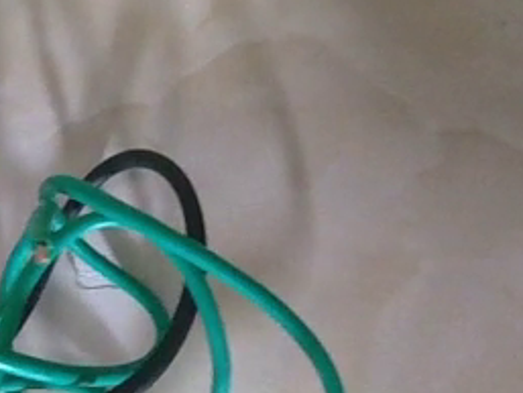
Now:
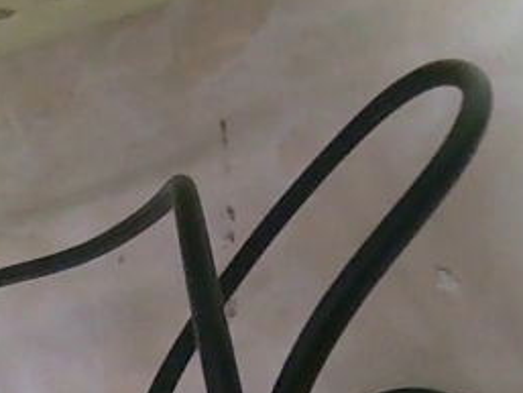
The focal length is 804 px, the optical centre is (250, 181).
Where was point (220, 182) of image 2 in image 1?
out of view
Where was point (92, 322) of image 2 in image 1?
out of view
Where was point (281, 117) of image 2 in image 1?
out of view
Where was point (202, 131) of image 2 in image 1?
out of view
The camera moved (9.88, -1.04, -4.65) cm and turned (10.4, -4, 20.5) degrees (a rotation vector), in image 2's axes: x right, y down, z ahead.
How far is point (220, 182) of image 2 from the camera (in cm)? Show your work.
Same point in image 1: out of view, so can't triangulate
Estimated depth ~ 15.3 cm
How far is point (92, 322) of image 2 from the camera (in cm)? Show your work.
Same point in image 1: out of view, so can't triangulate
Estimated depth ~ 16.1 cm
